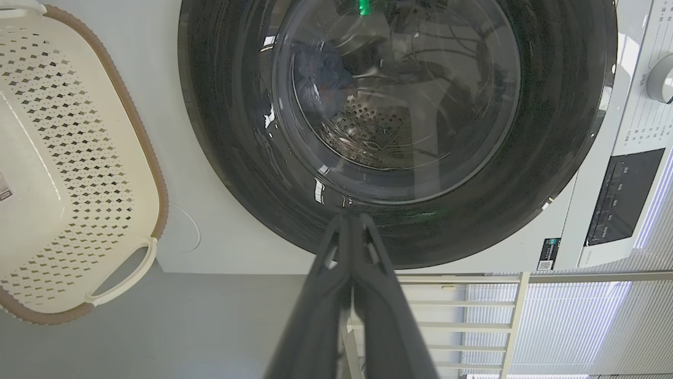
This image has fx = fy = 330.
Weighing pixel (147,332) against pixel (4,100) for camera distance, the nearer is pixel (4,100).
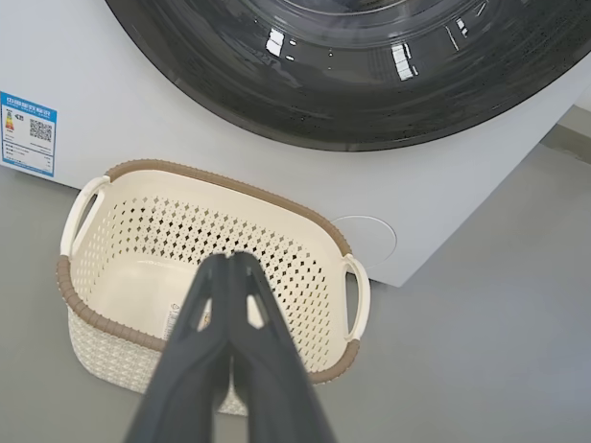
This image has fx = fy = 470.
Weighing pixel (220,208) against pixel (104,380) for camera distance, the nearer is pixel (104,380).
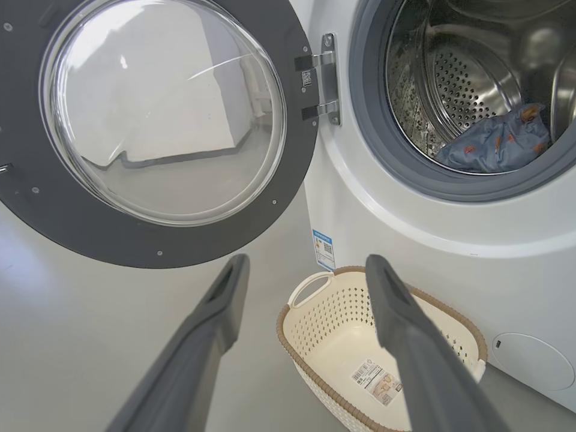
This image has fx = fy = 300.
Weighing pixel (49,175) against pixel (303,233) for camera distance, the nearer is pixel (49,175).
